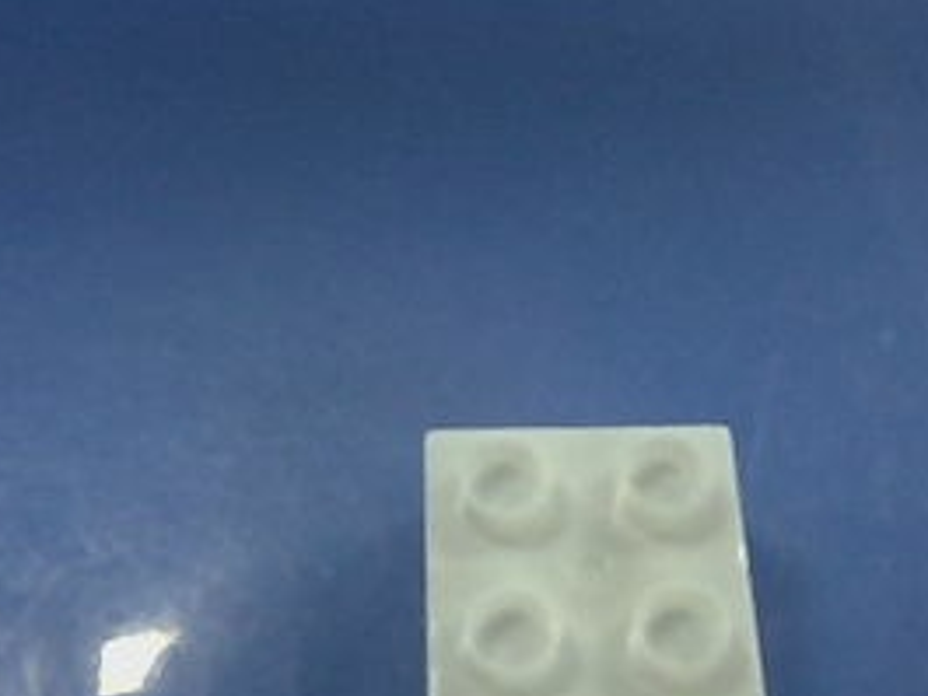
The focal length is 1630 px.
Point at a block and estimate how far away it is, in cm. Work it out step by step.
Pixel: (583, 547)
Edge pixels: (430, 585), (749, 581)
Span in pixels = √((749 − 430)² + (585 − 581)²) = 319 px
Physical span ≈ 3.1 cm
Depth = focal length × physical span ÷ span in pixels = 1630 × 3.1 ÷ 319 = 15.8 cm
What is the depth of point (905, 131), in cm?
21.9
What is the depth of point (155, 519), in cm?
18.4
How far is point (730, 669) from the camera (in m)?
0.15
